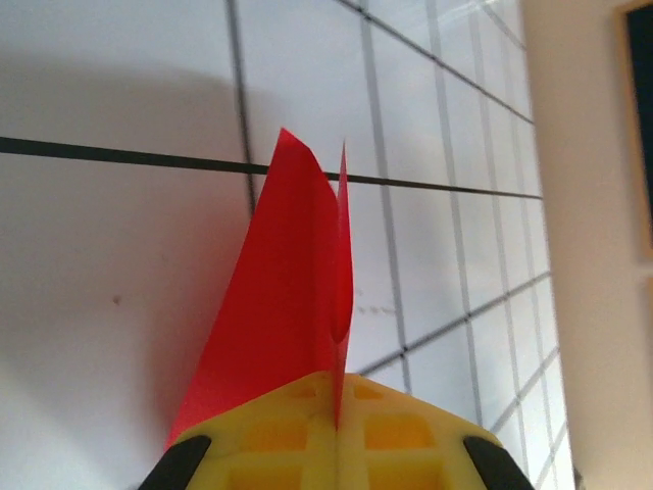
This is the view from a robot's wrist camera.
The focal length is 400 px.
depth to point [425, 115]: 0.286m.
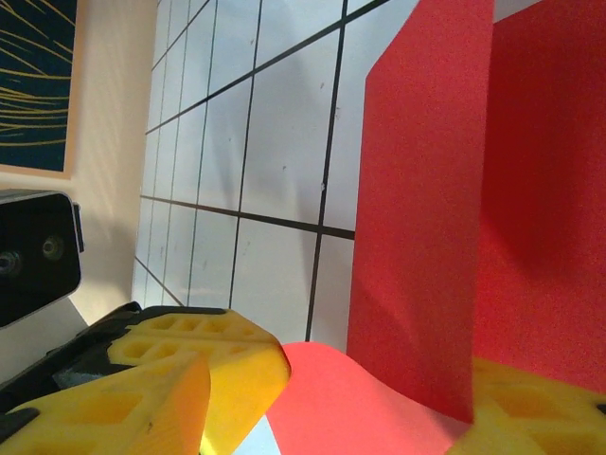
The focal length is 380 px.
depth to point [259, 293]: 0.234m.
